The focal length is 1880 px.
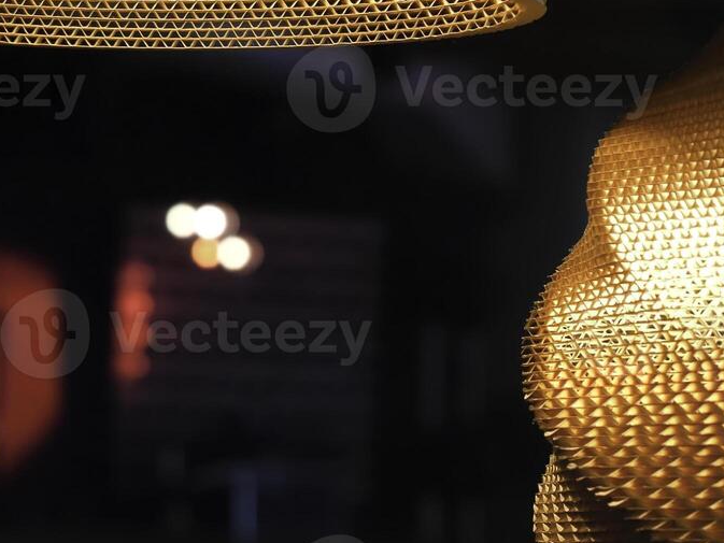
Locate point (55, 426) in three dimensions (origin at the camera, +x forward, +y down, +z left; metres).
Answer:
(5.81, 0.47, 0.92)

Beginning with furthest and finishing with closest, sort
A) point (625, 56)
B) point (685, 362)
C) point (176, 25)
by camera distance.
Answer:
point (625, 56), point (176, 25), point (685, 362)

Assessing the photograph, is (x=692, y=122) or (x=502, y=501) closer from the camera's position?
(x=692, y=122)

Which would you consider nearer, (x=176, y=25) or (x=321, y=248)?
(x=176, y=25)

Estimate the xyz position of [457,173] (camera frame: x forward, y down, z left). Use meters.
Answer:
(5.83, -0.30, -0.30)

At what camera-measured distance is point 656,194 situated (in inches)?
27.5

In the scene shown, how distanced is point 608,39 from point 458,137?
3.26ft

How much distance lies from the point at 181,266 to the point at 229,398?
45 cm

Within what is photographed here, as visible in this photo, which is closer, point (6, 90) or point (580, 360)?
point (580, 360)

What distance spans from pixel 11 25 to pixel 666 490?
0.64 meters

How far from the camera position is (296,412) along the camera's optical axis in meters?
6.03

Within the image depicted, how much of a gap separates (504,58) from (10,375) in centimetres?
170

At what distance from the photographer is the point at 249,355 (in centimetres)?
610

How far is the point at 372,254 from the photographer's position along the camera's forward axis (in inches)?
231

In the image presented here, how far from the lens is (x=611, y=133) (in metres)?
0.75

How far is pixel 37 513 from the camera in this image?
5666mm

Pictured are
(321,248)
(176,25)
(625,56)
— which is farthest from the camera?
(321,248)

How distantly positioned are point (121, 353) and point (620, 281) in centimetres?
541

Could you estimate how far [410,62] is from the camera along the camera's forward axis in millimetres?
5639

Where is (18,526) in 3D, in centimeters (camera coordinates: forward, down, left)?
(564, 75, 101)

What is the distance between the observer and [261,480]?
5919 millimetres

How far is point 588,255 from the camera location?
743 mm

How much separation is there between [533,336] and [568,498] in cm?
7
